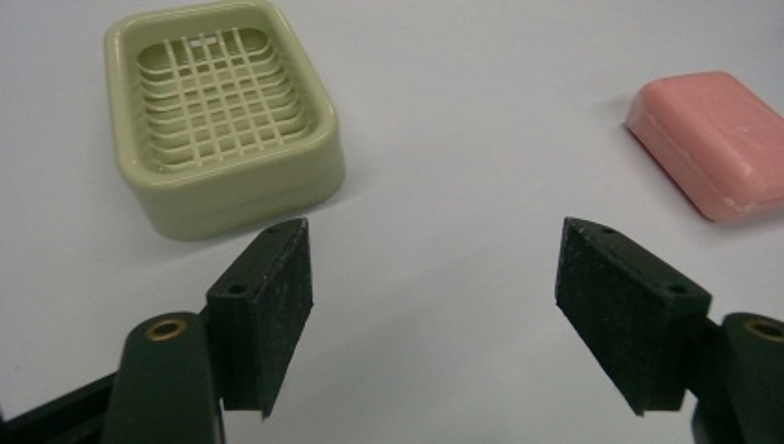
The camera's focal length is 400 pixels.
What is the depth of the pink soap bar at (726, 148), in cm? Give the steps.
Physical size ≈ 7.7 cm
Edges: (666, 79), (776, 206)
Size in pixels = √((776 - 666)² + (206 - 79)²) = 168 px
Depth = focal length × physical size / size in pixels = 400 × 7.7 / 168 = 18.3 cm
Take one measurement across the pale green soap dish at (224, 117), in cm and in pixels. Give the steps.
Physical size ≈ 8.5 cm
Edges: (115, 135), (329, 101)
Size in pixels = √((329 - 115)² + (135 - 101)²) = 217 px
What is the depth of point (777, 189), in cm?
16.8
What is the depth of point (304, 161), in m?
0.160
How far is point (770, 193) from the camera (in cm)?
16.8
